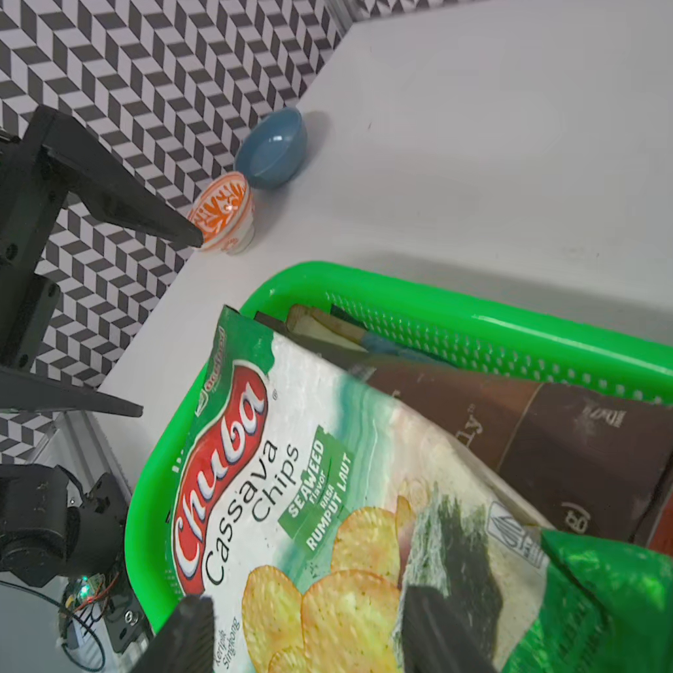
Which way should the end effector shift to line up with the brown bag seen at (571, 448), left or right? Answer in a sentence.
The brown bag seen at (571, 448) is positioned to the gripper's right.
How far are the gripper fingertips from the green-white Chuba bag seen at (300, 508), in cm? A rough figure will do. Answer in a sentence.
From the fingertips, the distance to the green-white Chuba bag seen at (300, 508) comes to 13 cm.
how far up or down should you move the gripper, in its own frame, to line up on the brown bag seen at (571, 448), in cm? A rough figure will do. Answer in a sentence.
The TCP, moving up or down in the end effector's frame to center on the brown bag seen at (571, 448), needs to go 2 cm down.
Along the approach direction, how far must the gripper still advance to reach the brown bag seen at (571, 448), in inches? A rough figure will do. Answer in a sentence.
Along the tool axis, the brown bag seen at (571, 448) sits beyond the tool tip by 3 in.
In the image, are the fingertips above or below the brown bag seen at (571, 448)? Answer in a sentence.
The fingertips appear below the brown bag seen at (571, 448) in the image.
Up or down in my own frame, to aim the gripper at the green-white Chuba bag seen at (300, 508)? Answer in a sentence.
For pointing at the green-white Chuba bag seen at (300, 508), the required vertical shift in the gripper's frame is down.
